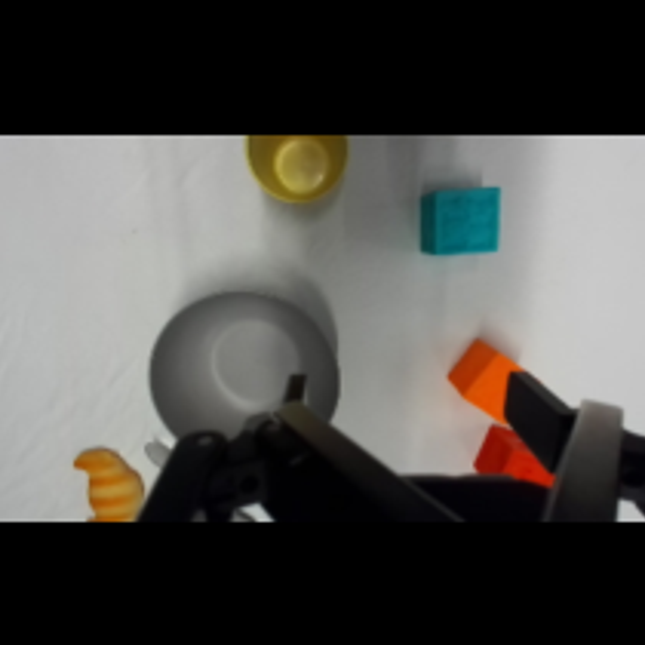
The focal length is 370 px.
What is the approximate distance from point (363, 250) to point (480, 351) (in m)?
0.16

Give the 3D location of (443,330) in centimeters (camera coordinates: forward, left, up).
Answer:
(39.4, -13.0, -0.8)

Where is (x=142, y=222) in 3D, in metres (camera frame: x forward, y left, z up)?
(0.375, 0.177, 0.099)

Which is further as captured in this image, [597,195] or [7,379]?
[7,379]

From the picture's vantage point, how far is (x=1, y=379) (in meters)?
0.41

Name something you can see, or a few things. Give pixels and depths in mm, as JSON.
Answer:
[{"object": "bowl", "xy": [244, 367], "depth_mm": 400}, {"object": "cube", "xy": [459, 219], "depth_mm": 323}]

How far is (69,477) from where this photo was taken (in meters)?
0.43

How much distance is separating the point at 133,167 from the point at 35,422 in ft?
0.98

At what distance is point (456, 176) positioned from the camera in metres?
0.36

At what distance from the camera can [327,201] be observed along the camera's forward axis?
0.37 metres

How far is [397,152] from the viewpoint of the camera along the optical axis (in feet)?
1.18

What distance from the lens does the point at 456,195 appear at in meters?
0.32

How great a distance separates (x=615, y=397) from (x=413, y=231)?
0.30 meters

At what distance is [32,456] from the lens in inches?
16.72

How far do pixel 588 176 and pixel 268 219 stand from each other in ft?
1.04

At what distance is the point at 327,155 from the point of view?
0.36 m

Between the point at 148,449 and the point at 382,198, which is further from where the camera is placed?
the point at 148,449

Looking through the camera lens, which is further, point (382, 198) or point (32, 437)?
point (32, 437)
